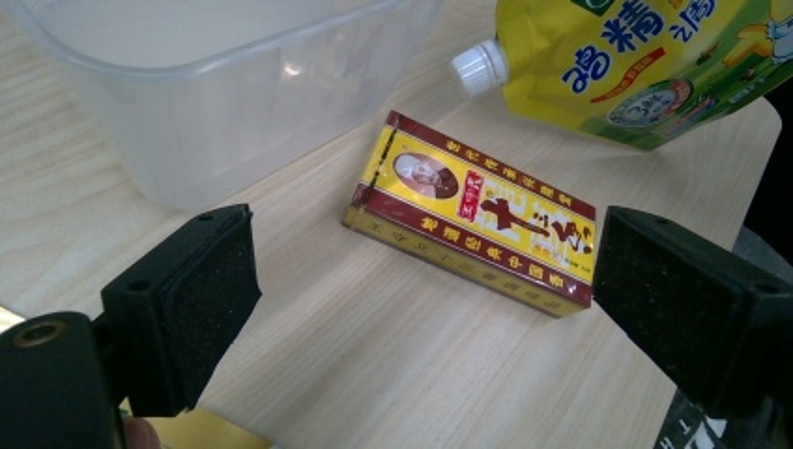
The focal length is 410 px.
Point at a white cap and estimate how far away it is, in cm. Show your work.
Position in the image: (477, 64)
Endpoints: (460, 79), (502, 58)
Size in the image = √((502 - 460)² + (79 - 58)²) = 47 px
Real size ≈ 2.1 cm
Depth = focal length · real size / size in the image = 410 · 2.1 / 47 = 18.3 cm
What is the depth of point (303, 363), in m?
0.160
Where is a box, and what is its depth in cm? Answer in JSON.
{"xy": [444, 202], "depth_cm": 18.6}
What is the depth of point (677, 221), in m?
0.268
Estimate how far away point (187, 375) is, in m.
0.070
